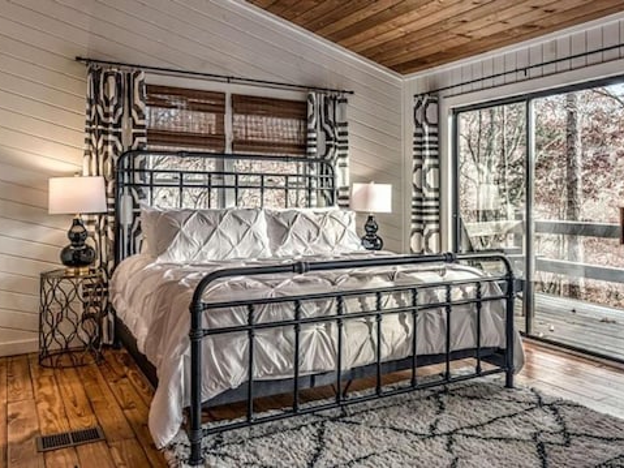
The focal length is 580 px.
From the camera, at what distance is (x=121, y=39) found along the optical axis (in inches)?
182

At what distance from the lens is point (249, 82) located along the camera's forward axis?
5096 millimetres

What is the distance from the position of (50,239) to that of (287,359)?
254 centimetres

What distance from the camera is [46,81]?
4373 millimetres

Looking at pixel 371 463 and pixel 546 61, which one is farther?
pixel 546 61

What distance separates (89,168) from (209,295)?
7.24 ft

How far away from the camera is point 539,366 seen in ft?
13.0

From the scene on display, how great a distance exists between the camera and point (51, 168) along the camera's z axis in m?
4.40

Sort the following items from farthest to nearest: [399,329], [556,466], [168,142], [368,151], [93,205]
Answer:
[368,151], [168,142], [93,205], [399,329], [556,466]

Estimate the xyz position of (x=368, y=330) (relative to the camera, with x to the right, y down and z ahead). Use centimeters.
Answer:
(29, 49, 298)

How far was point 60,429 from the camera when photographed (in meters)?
2.97

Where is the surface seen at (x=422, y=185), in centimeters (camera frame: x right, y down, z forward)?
(106, -46, 556)

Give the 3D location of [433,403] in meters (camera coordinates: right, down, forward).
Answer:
(0.67, 0.93, 3.19)

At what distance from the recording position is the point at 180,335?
8.38 feet

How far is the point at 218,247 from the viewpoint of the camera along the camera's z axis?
4052mm

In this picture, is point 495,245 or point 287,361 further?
point 495,245

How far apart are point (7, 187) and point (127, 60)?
131 cm

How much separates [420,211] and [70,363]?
3.28 meters

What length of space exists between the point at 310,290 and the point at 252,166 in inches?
99.4

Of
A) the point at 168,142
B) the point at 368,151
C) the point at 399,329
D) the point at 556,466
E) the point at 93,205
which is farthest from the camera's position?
the point at 368,151

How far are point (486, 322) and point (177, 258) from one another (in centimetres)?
199

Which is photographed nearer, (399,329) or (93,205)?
(399,329)

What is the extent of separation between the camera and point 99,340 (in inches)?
175
